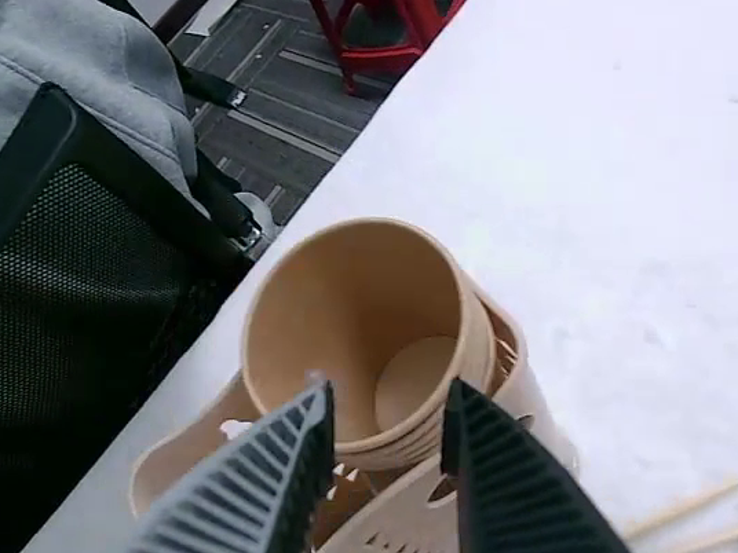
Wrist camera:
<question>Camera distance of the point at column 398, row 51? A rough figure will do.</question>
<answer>around 1.33 metres</answer>
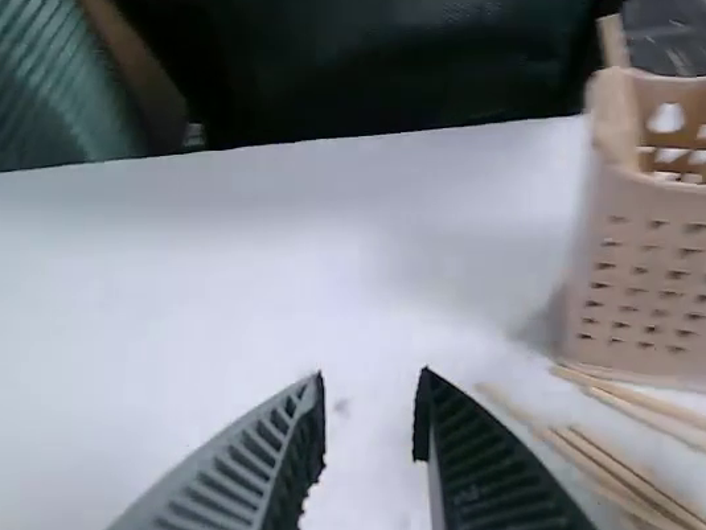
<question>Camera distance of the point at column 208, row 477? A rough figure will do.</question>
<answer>around 0.10 metres</answer>
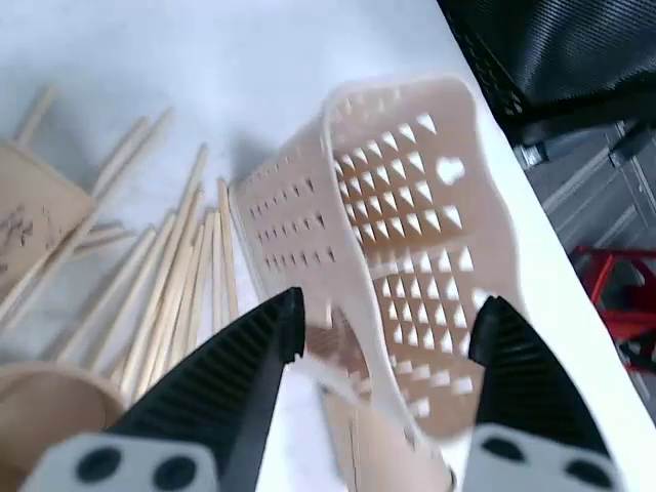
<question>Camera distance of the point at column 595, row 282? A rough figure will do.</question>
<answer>around 1.27 metres</answer>
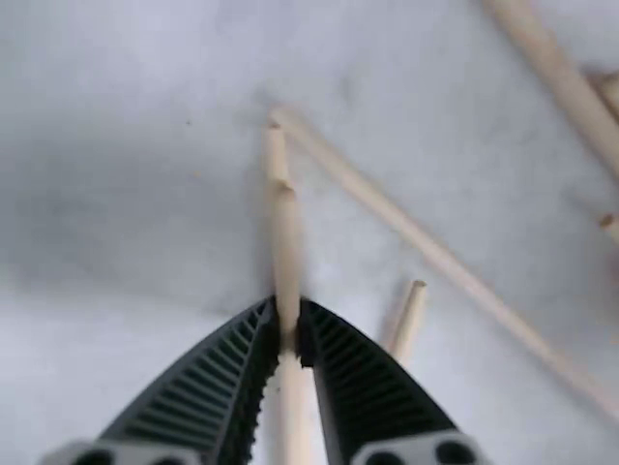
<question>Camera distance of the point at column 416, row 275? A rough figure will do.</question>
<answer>around 0.12 metres</answer>
